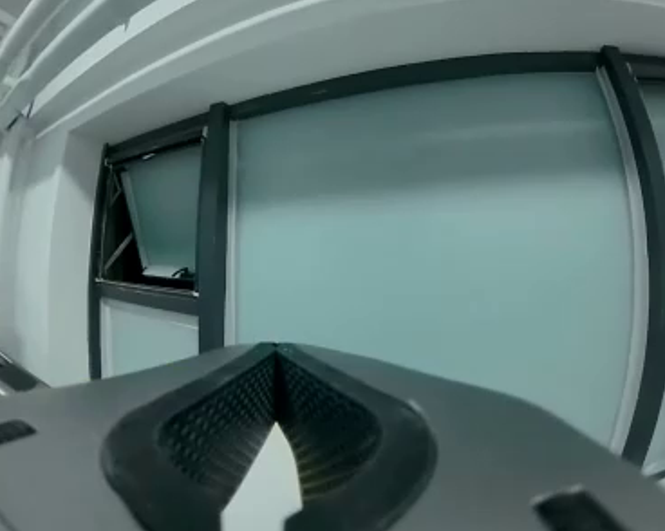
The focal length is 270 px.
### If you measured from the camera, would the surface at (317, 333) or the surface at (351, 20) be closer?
surface at (351, 20)

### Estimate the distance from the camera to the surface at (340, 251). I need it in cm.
91.4

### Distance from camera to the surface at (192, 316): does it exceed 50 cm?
yes

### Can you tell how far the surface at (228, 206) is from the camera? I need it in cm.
98.0

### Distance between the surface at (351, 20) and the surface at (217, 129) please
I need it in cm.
64.0

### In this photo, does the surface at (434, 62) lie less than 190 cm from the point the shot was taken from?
yes

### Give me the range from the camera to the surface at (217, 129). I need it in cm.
91.3

